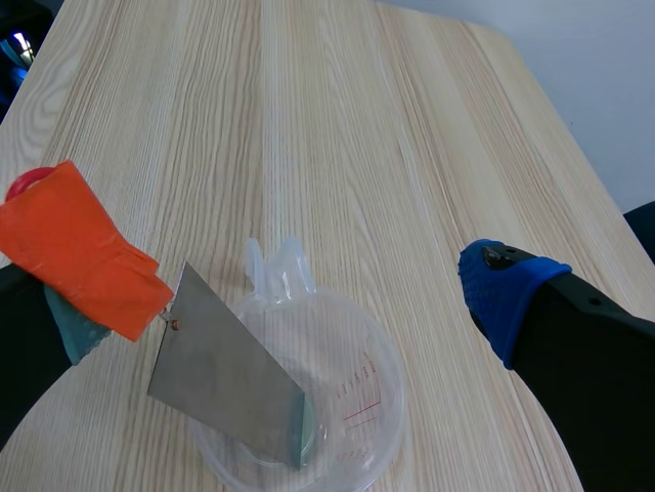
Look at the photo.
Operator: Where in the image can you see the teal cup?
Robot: can't see any teal cup
Operator: Tell me which of pixel [134, 145] and pixel [92, 288] is more distant from the lens.
Robot: pixel [134, 145]
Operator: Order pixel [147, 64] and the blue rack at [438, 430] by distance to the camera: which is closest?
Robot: not found
Operator: Point to the cup.
Robot: [328, 411]
